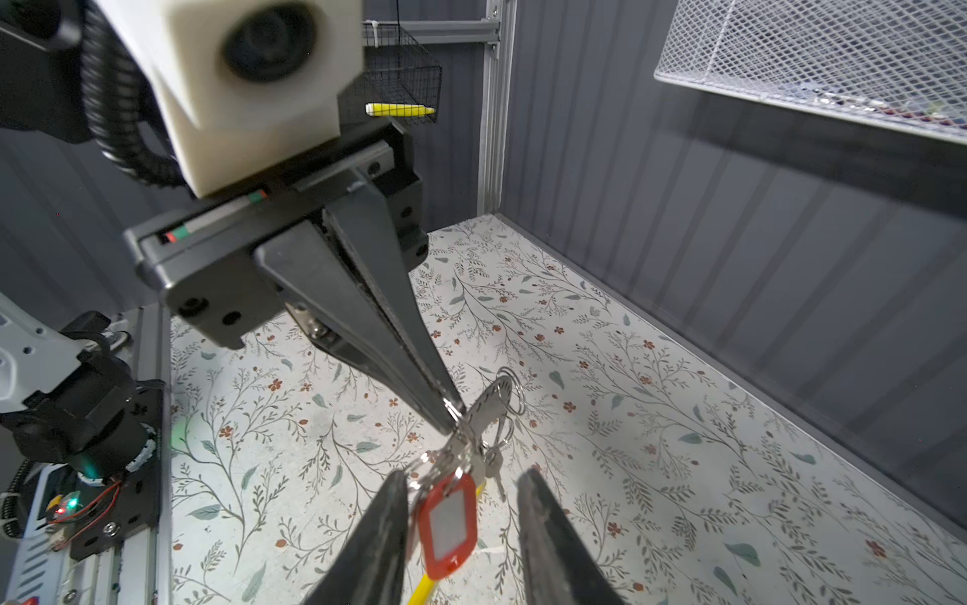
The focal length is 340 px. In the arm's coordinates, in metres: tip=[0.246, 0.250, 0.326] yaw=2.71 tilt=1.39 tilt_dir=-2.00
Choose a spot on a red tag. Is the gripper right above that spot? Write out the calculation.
Red tag: at (449, 523)
Going straight down, the gripper lands at: (459, 550)
Offset right in the image: about -0.004 m
Offset up in the image: about 0.005 m
Image right, in the arm's axes = (cos(yaw), sin(yaw)) = (cos(2.71), sin(2.71)) = (-0.908, 0.418)
Image up, in the arm's axes = (-sin(yaw), cos(yaw)) = (-0.418, -0.908)
Move = offset right * image right + offset up * image up = -0.004 * (-0.908, 0.418) + 0.005 * (-0.418, -0.908) = (0.002, -0.006) m
Goal = tip + move = (0.246, 0.250) + (0.002, -0.006) = (0.248, 0.244) m
Distance to move = sqrt(0.002^2 + (-0.006)^2) = 0.006 m
Lined up (within 0.02 m)? 0.006 < 0.02, so yes
